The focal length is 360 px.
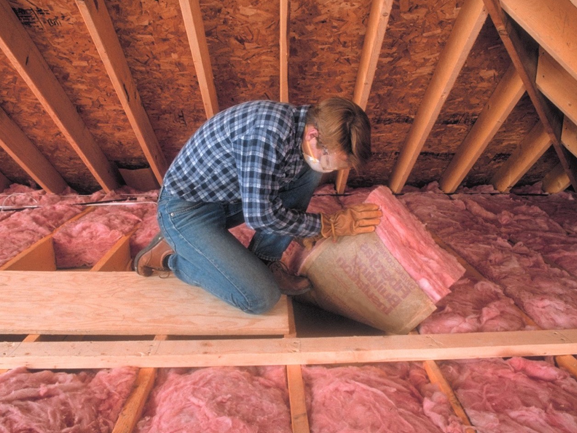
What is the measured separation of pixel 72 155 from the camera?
10.6 feet

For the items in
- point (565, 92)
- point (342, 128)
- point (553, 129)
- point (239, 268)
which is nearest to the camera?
point (342, 128)

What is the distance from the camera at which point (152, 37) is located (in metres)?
2.33

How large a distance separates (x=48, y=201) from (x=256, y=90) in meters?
2.15

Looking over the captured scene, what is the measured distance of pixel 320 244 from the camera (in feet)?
5.98

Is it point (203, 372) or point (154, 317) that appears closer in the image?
point (203, 372)

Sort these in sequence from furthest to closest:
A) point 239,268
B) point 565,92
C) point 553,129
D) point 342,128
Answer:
point 553,129 > point 565,92 > point 239,268 > point 342,128

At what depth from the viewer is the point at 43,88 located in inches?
93.7

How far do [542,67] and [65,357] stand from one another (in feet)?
9.90

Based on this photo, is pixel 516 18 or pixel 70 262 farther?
pixel 70 262

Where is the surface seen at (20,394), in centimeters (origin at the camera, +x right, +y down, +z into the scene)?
(-99, 66, 134)

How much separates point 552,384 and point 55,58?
331cm

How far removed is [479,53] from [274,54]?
1.35 m

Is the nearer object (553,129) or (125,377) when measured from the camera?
(125,377)

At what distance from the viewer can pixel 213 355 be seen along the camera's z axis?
59.9 inches

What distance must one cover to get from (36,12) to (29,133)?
118 cm

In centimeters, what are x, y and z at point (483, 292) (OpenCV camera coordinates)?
(110, 43, 204)

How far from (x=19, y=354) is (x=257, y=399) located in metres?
1.01

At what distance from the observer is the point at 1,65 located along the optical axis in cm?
245

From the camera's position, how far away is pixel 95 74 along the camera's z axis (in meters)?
2.53

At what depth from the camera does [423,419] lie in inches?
52.9

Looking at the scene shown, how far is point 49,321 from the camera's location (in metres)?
1.73

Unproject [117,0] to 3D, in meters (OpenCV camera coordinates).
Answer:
(-1.01, -1.27, 2.13)
